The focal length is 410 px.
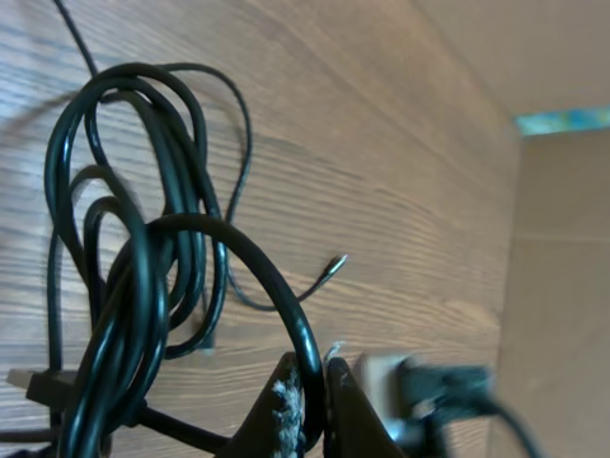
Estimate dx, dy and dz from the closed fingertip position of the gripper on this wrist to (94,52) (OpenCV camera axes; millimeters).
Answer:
(-139, -148, 177)

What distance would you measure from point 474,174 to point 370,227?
0.302 metres

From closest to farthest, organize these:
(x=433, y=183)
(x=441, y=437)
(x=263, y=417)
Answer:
(x=263, y=417)
(x=441, y=437)
(x=433, y=183)

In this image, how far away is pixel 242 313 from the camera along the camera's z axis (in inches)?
14.27

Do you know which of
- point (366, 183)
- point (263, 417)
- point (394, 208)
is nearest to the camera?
point (263, 417)

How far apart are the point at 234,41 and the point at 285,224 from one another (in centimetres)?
16.4

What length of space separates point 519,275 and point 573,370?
19.0cm

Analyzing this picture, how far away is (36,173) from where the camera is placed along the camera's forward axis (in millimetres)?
252

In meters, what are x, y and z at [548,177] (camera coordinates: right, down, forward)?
(0.480, -0.102, 0.792)

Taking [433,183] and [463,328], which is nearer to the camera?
[433,183]

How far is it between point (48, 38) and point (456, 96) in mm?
550

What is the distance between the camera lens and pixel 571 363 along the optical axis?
2.298 feet

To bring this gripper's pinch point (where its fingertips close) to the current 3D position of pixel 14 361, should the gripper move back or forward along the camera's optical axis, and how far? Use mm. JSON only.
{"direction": "forward", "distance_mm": 153}

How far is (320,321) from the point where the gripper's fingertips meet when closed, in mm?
343

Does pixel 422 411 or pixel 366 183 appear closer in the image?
pixel 422 411

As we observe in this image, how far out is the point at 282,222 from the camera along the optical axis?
39.1 cm

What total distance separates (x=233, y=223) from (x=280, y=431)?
30.0 centimetres

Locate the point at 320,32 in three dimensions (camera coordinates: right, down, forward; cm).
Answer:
(1.6, -19.9, 41.7)

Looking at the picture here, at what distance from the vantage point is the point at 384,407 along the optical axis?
0.550 ft

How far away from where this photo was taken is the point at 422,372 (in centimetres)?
16.4

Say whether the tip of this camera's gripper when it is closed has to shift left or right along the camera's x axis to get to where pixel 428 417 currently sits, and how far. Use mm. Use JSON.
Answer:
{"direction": "right", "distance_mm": 45}

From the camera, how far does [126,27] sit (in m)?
0.286

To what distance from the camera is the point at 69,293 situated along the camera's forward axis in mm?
267

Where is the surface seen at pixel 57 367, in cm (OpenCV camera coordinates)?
(-15.5, 8.7, 26.4)

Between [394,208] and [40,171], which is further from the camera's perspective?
[394,208]

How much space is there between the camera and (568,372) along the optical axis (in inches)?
27.54

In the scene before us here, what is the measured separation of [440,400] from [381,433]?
0.375 feet
